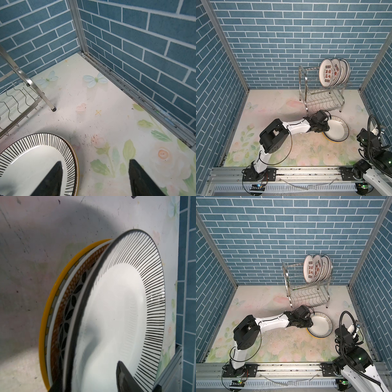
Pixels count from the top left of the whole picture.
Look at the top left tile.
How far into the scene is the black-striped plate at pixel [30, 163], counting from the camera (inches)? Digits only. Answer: 12.1
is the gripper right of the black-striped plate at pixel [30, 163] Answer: yep
